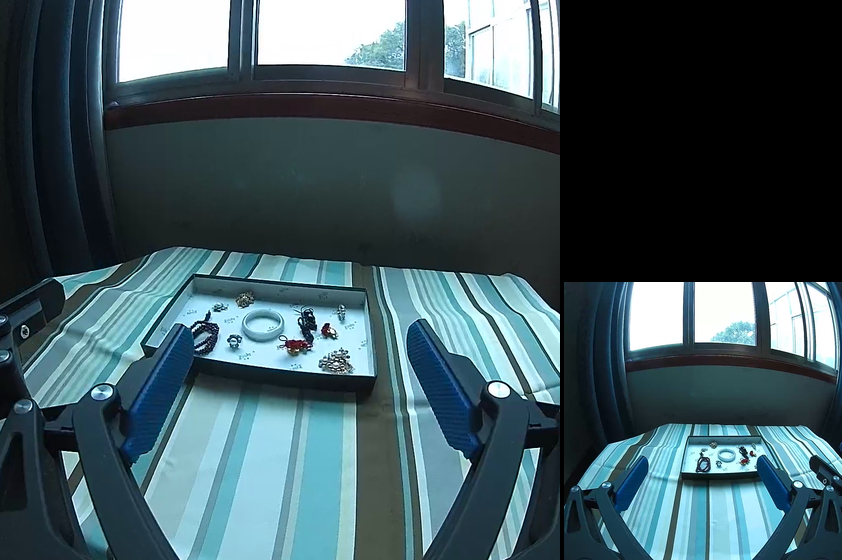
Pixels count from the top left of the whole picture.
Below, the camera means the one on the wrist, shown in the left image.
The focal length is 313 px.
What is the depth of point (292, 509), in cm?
22.9
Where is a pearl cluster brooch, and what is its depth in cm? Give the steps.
Pixel: (336, 361)
Endpoints: (320, 368), (351, 360)
Apparent span = √((351 - 320)² + (368 - 360)²) = 32 px
Actual span ≈ 4.5 cm
Depth = focal length · actual span / apparent span = 313 · 4.5 / 32 = 44.0 cm
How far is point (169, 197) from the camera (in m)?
0.97
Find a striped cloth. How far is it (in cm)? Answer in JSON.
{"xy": [297, 454], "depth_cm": 29.4}
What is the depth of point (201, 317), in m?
0.51
